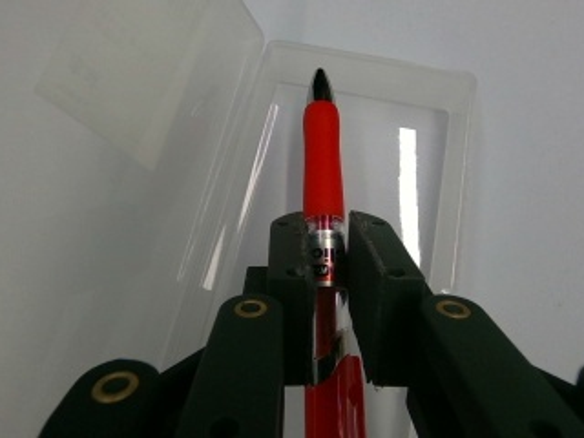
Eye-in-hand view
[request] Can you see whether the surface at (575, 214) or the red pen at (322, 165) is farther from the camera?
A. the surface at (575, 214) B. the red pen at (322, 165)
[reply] A
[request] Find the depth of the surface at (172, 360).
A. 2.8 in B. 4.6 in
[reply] B
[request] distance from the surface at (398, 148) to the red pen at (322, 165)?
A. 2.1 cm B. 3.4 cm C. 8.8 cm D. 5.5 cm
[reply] D
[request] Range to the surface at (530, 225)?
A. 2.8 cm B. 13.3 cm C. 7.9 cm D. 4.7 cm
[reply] B
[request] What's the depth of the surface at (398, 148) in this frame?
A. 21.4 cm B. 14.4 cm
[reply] B
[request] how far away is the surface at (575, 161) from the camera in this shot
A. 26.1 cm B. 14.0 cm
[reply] B
